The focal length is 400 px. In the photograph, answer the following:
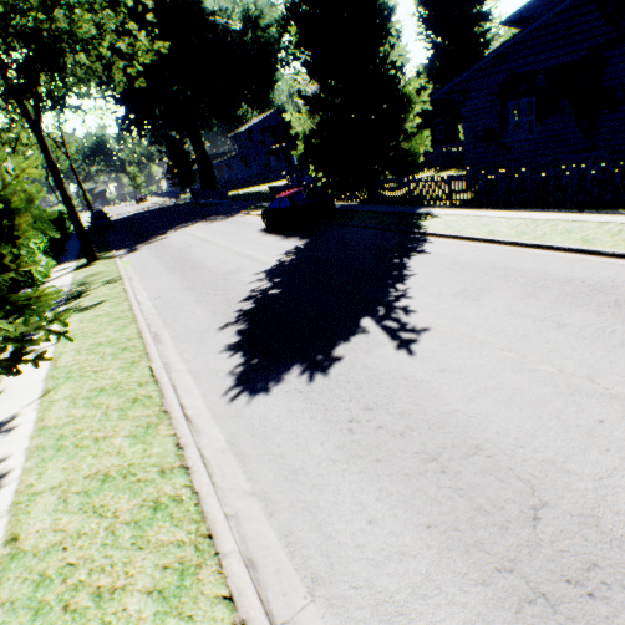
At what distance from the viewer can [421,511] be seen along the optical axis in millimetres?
3732

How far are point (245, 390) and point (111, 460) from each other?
2014mm

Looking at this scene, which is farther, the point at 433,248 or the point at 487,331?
the point at 433,248

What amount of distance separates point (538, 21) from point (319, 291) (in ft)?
45.2

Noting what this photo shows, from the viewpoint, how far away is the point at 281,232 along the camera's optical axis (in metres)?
19.0

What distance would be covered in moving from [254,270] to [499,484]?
10.7 metres

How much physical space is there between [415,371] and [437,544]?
2713 mm

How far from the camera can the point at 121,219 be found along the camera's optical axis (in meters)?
51.1

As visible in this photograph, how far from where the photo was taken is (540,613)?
2.77 meters

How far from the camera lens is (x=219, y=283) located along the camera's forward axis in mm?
12846

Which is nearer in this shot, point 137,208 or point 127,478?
point 127,478

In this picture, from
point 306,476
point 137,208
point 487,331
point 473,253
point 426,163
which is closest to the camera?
point 306,476

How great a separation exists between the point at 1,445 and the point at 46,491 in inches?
78.0

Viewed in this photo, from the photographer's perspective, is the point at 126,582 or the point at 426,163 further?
the point at 426,163

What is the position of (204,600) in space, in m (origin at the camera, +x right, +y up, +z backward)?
(-0.87, -2.35, -3.36)

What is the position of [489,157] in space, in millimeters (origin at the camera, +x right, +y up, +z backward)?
(8146, 7102, -17655)

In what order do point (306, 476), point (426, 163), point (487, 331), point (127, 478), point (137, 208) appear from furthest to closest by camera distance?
point (137, 208), point (426, 163), point (487, 331), point (127, 478), point (306, 476)

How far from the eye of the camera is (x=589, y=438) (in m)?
3.99

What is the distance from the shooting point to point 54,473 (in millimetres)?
5433

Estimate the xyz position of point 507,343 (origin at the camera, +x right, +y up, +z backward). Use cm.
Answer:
(300, -46, -596)

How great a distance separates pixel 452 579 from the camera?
3.12m

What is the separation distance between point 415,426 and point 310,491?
1.45 metres

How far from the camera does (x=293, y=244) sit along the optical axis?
15850 millimetres
